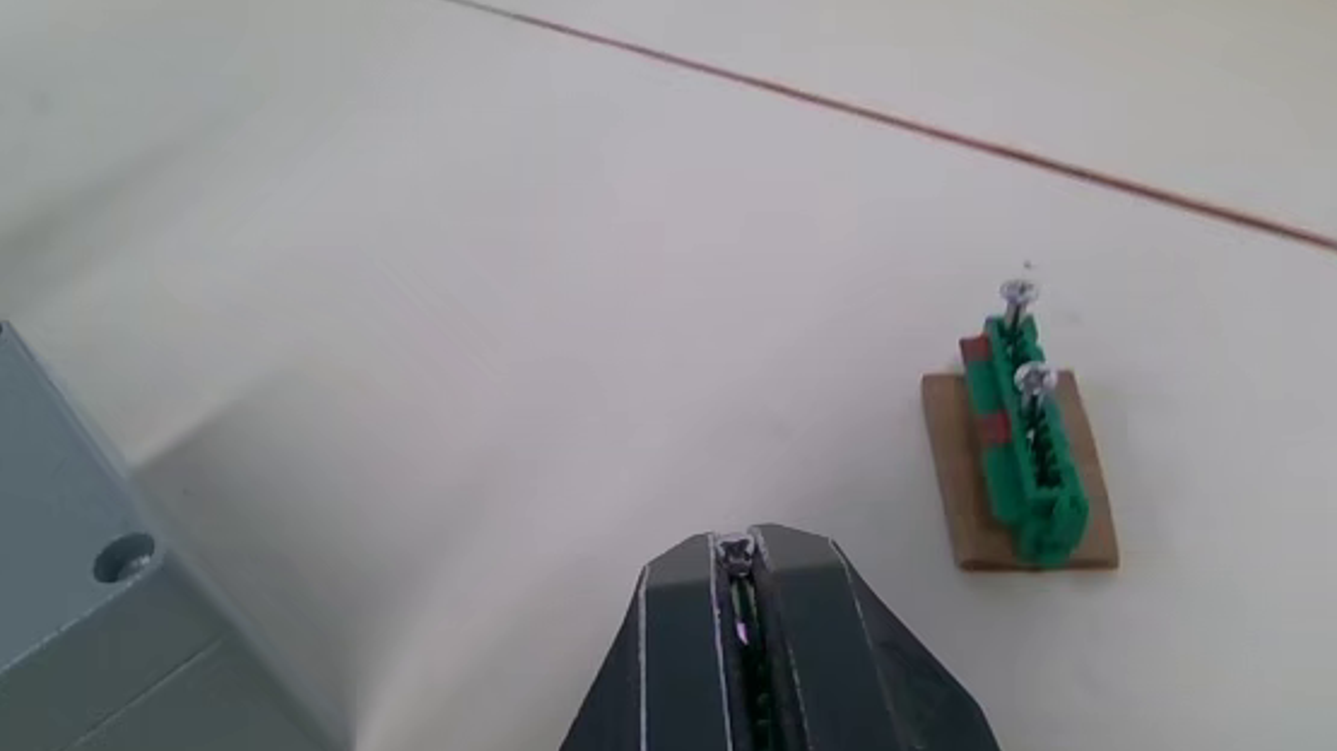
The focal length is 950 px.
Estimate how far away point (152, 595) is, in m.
0.11
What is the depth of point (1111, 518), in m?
0.15
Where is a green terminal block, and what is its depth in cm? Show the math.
Location: (1037, 492)
Edges: (981, 451), (1064, 427)
Apparent size = √((1064 − 981)² + (451 − 427)²) = 86 px
Physical size ≈ 1.3 cm
Depth = focal length × physical size / apparent size = 950 × 1.3 / 86 = 14.4 cm
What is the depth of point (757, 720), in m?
0.08
